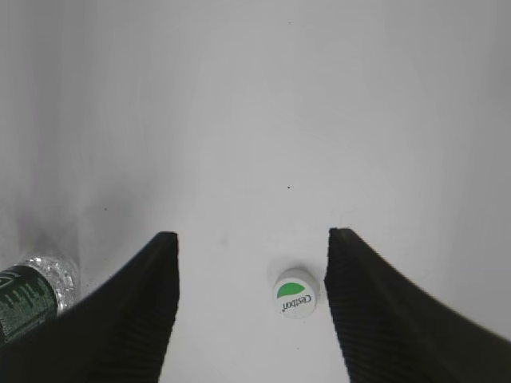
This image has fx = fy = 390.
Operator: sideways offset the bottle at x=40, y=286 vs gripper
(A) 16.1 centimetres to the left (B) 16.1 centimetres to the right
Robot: (A)
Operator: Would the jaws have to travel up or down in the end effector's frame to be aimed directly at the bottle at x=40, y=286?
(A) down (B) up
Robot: (A)
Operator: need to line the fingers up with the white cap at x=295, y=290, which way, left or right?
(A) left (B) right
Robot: (B)
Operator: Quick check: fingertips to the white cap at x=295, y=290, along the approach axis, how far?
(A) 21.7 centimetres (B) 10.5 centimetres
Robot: (B)
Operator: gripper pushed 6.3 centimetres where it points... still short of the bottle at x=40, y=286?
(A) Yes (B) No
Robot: (A)
